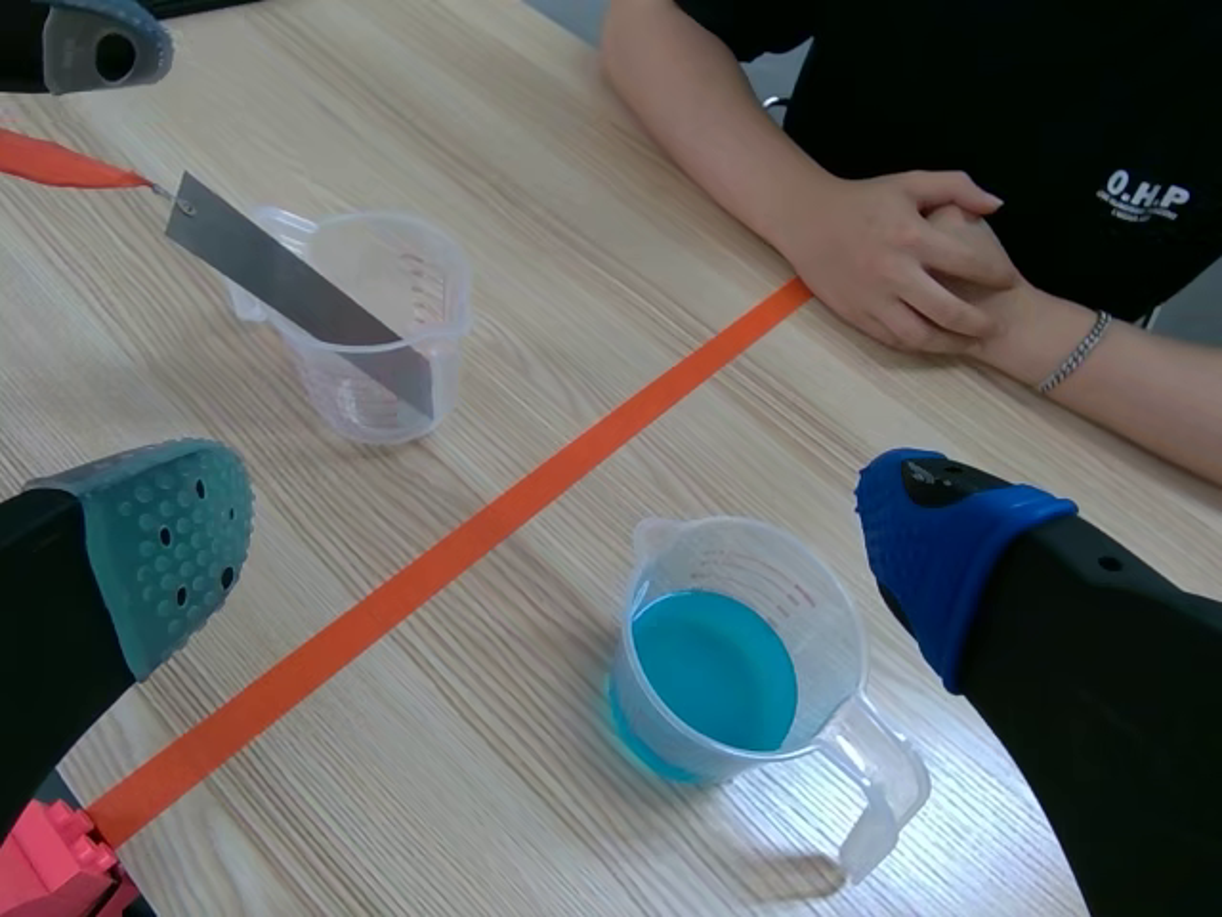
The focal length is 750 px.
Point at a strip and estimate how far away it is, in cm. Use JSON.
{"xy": [226, 730], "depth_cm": 30.0}
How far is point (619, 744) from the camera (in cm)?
32.7
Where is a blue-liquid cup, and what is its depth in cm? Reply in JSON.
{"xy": [739, 660], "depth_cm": 33.4}
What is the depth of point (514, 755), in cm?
31.6
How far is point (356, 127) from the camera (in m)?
0.545
